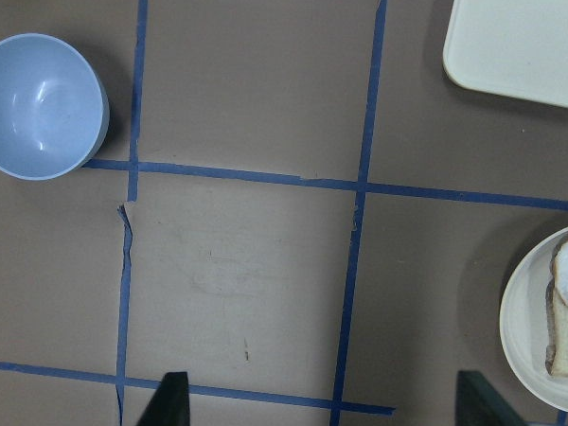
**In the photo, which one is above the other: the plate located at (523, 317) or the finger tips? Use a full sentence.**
In the photo, the plate located at (523, 317) is above the finger tips.

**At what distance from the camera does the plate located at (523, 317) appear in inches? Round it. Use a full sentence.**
The estimated depth of the plate located at (523, 317) from the camera is 18 inches.

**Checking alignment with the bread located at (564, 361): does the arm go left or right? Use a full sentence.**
Aligning the TCP with the bread requires a shift to the right.

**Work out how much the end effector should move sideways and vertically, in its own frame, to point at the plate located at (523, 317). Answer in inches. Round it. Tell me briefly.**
It's 9 inches right and 3 inches down.

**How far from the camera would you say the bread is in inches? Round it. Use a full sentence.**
Seen from the camera, the bread lies at a depth of 17 inches.

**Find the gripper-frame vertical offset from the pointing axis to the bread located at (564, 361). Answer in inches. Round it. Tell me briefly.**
Move the gripper 4 inches down.

